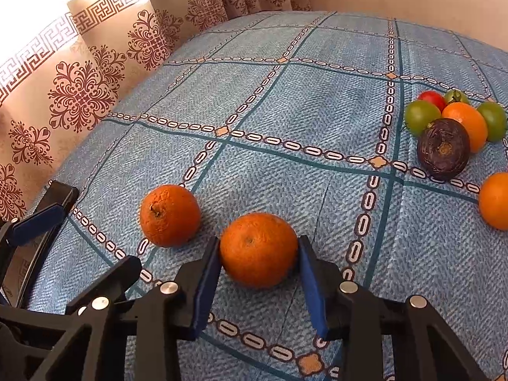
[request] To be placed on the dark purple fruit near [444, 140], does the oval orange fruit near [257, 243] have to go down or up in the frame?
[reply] up
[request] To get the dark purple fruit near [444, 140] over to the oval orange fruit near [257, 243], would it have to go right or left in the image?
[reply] left
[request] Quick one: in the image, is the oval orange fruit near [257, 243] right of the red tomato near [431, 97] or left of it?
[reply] left
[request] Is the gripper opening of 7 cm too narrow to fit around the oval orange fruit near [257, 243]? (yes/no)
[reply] No
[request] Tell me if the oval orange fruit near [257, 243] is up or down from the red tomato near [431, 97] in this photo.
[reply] down
